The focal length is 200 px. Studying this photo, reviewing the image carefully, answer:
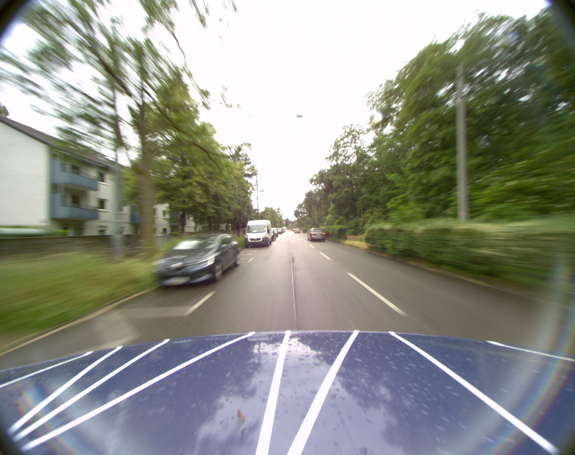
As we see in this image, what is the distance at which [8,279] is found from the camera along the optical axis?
162 inches

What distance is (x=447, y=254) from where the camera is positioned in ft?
21.3

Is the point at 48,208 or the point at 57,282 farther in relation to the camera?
the point at 48,208

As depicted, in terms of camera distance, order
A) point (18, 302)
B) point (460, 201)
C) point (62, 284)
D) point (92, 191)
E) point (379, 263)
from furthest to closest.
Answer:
1. point (92, 191)
2. point (460, 201)
3. point (379, 263)
4. point (62, 284)
5. point (18, 302)

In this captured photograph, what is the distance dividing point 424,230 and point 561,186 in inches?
268

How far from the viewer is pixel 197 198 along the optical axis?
1442 cm

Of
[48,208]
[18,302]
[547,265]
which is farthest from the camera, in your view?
[48,208]

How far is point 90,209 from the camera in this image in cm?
1927

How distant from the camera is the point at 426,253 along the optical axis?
7439 mm

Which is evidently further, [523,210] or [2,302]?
[523,210]

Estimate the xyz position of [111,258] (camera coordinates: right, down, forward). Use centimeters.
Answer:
(-823, 132, 937)

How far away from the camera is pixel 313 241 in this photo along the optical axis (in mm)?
21982

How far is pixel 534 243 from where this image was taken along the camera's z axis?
4157 mm

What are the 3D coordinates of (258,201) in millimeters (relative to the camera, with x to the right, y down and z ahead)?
(-5084, -4886, 34660)

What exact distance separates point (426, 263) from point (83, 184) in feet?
83.5

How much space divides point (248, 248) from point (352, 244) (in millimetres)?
8989

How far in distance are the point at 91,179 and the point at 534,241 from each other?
28096 millimetres

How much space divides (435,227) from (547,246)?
306 cm

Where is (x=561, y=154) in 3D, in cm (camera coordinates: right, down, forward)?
(1220, -335, 903)

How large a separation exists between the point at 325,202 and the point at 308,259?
67451mm

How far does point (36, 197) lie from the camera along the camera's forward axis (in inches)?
624

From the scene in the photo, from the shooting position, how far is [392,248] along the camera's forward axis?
9.93 meters

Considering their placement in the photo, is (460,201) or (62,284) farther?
(460,201)
